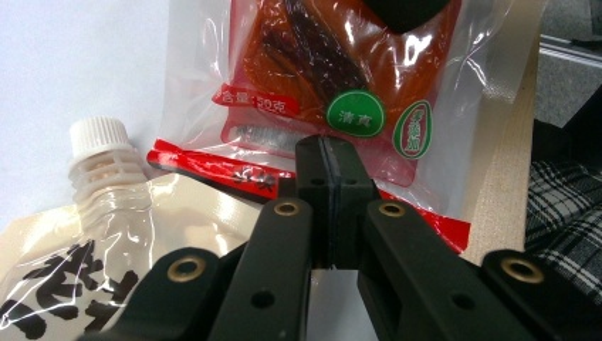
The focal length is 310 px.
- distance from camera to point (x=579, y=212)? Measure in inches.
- About 8 inches.
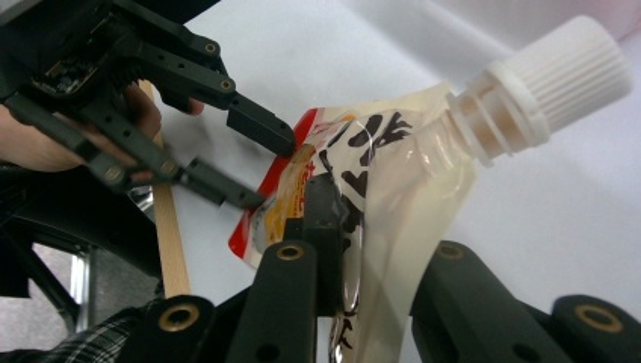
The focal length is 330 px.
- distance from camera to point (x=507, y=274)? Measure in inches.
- About 5 inches.
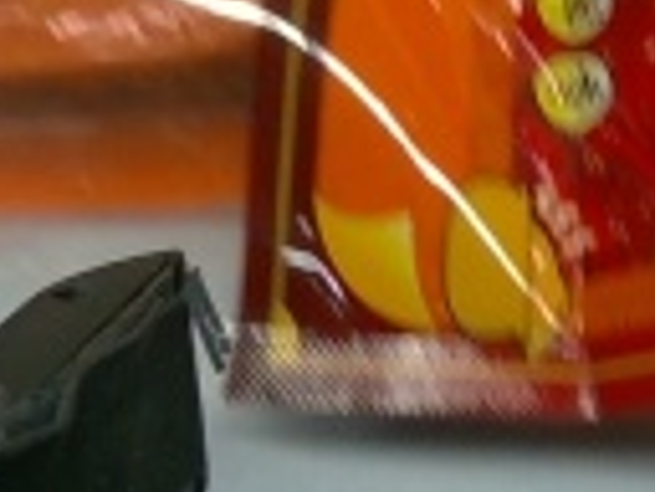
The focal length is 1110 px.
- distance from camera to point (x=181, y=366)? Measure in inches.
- About 4 inches.
